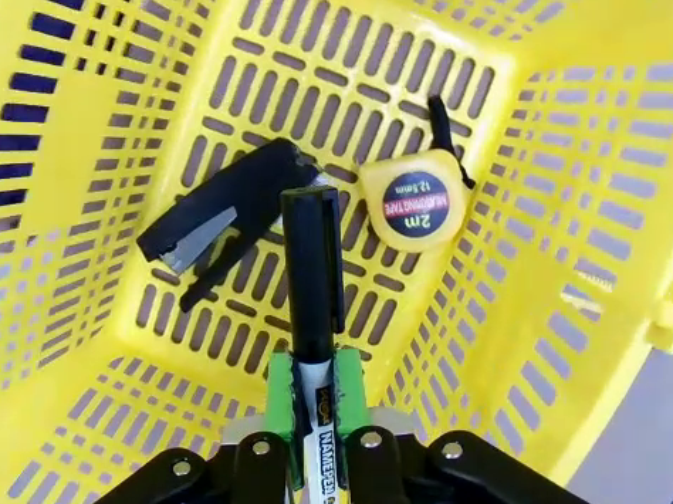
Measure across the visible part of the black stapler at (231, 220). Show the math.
True size ≈ 4.6 cm
Edges: (198, 187), (254, 244)
Size in pixels = sqrt((254 - 198)^2 + (244 - 187)^2) = 80 px
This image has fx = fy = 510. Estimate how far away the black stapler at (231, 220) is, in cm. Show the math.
Distance = focal length * true size / size in pixels = 510 * 4.6 / 80 = 29.3 cm
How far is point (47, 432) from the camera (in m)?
0.250
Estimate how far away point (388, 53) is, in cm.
29.6
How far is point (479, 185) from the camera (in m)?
0.298
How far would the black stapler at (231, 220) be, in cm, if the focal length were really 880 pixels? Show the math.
Distance = focal length * true size / size in pixels = 880 * 4.6 / 80 = 50.6 cm
